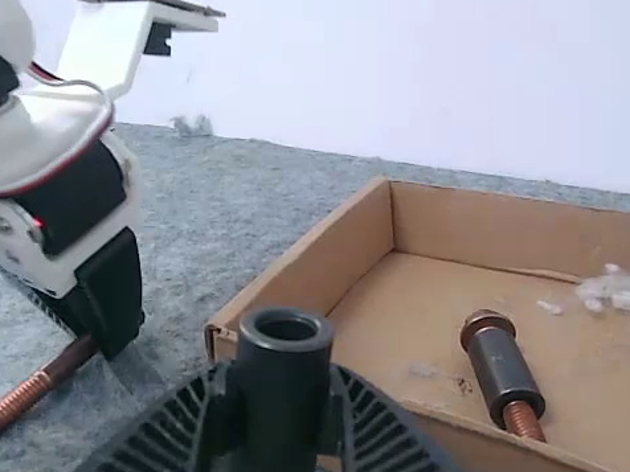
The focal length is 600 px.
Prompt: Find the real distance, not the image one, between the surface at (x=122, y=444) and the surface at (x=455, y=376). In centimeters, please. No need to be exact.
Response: 19 centimeters

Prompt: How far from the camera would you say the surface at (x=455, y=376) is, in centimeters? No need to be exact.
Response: 26 centimeters

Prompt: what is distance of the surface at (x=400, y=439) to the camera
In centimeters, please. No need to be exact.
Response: 10 centimeters

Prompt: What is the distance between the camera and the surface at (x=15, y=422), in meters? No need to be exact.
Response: 0.22 meters

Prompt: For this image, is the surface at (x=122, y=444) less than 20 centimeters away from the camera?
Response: yes

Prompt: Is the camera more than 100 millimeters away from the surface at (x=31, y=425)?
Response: yes

